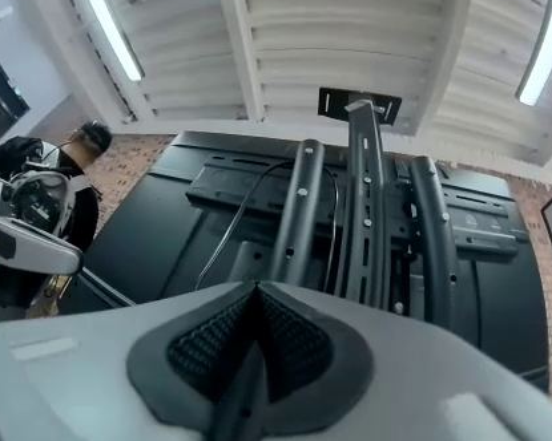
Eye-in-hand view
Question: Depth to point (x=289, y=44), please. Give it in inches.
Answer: about 46 in

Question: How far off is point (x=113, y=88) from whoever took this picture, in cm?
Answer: about 167 cm

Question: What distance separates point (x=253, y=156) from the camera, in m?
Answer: about 0.54 m

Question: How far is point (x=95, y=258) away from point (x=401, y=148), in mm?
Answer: about 1899 mm

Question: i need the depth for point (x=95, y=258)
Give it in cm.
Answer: about 38 cm

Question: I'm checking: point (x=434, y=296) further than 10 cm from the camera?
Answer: yes

